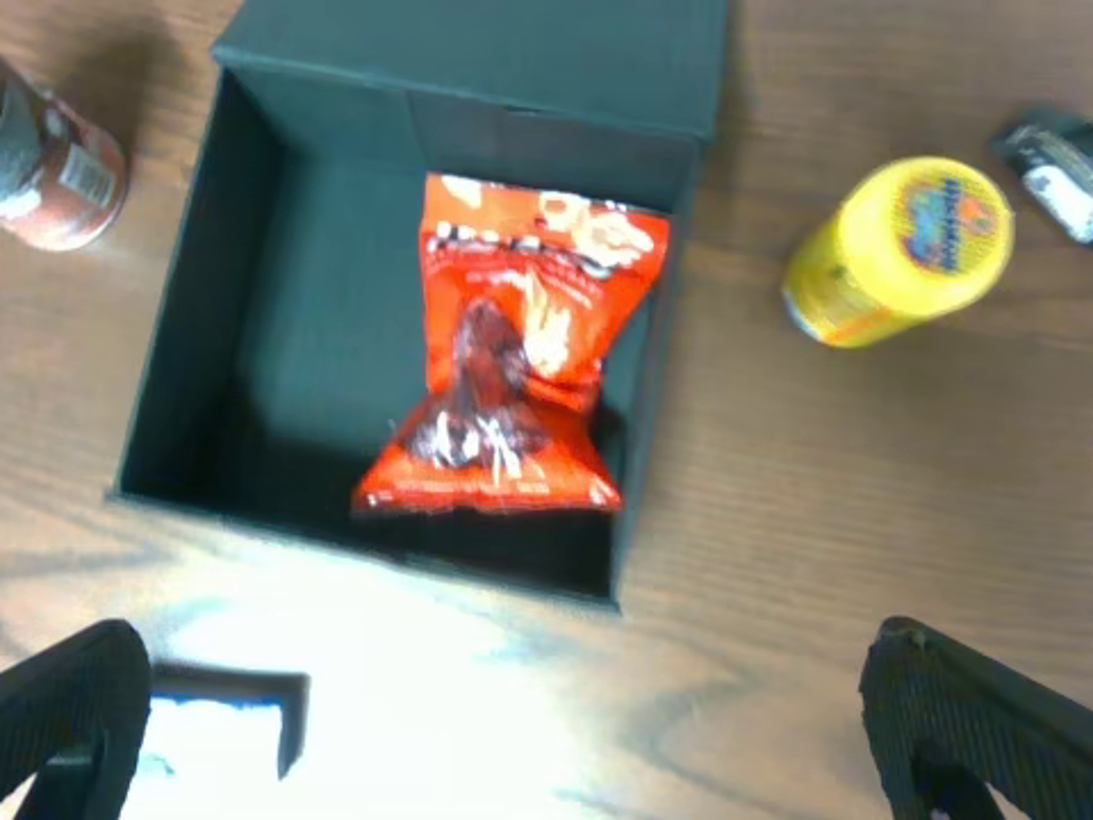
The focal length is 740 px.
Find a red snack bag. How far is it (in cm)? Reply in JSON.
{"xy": [540, 260], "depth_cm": 31.8}
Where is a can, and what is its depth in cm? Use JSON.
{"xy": [900, 263], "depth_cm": 25.7}
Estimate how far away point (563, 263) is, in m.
0.319
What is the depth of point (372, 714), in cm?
34.2
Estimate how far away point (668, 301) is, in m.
0.282
